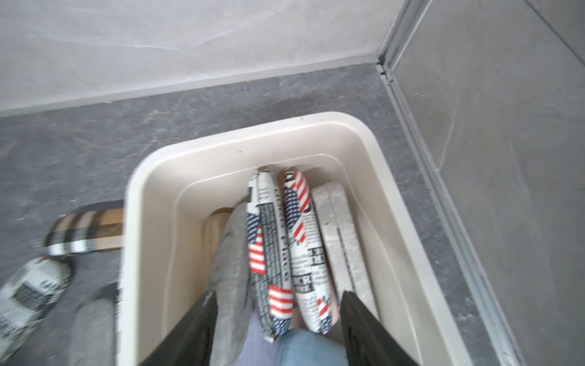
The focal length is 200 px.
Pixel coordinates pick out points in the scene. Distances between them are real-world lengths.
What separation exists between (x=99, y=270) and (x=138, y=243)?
0.25 m

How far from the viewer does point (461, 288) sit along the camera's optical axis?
0.31 metres

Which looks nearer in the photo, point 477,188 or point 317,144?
point 317,144

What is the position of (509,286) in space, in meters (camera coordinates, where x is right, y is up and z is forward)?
(0.353, -0.148, 0.316)

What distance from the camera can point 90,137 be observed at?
397 millimetres

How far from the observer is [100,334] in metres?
0.26

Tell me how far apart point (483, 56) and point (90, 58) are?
0.66 m

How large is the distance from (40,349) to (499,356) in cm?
64.5

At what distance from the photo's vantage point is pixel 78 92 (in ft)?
1.42

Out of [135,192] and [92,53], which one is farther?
[92,53]

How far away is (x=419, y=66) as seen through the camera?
419mm

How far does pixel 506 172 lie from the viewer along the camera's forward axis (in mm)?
300

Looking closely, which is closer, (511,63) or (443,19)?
(511,63)

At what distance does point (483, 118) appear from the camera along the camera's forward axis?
31.9cm

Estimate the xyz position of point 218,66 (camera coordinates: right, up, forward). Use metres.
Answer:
(-0.134, 0.233, 0.437)

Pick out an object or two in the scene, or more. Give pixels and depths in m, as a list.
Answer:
- cream tub (148, 177): 0.182 m

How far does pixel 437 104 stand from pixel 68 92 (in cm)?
75.2

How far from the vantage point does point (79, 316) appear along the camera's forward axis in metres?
0.27
